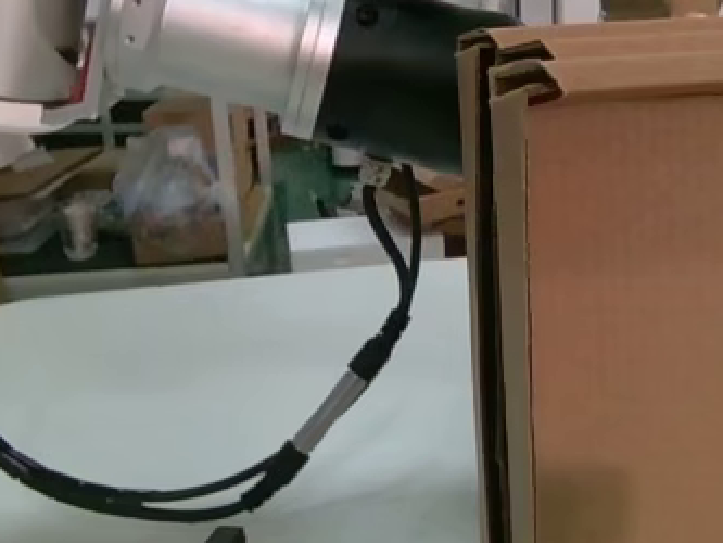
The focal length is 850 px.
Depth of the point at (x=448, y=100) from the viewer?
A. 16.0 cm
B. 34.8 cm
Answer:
B.
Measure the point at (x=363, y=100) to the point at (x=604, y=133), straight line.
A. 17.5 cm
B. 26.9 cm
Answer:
A.
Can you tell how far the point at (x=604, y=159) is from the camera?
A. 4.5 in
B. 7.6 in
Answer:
B.
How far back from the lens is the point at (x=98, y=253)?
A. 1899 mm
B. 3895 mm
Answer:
A.
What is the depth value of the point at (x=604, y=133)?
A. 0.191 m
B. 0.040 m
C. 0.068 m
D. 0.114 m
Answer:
A.
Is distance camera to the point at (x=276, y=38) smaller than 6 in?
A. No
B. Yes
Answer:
A.
